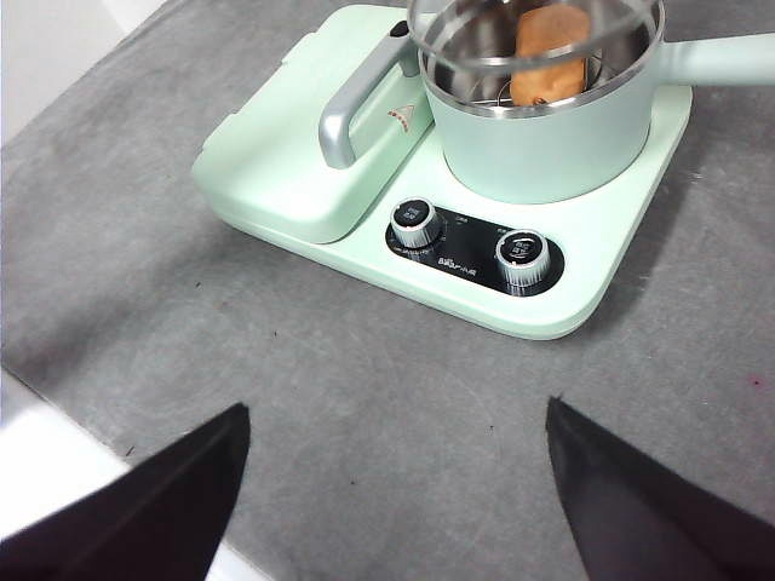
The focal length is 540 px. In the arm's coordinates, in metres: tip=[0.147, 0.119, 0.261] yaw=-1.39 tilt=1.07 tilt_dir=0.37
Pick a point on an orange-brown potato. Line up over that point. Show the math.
Orange-brown potato: pixel (549, 82)
Going straight down, the gripper lands: below the picture
Error right in the picture ≈ 0.066 m
Error up in the picture ≈ 0.273 m
Picture right, in the arm's axes = (cos(yaw), sin(yaw)) = (cos(-1.39), sin(-1.39)) = (0.180, -0.984)
Picture up, in the arm's axes = (-sin(yaw), cos(yaw)) = (0.984, 0.180)
Move = error right × picture right + error up × picture up = 0.066 × (0.180, -0.984) + 0.273 × (0.984, 0.180) = (0.281, -0.016) m
Goal = tip + move = (0.147, 0.119) + (0.281, -0.016) = (0.428, 0.103) m
Length of the move = √(0.281² + (-0.016)²) = 0.281 m
Lined up already (within 0.02 m)? 0.281 ≥ 0.02, so no
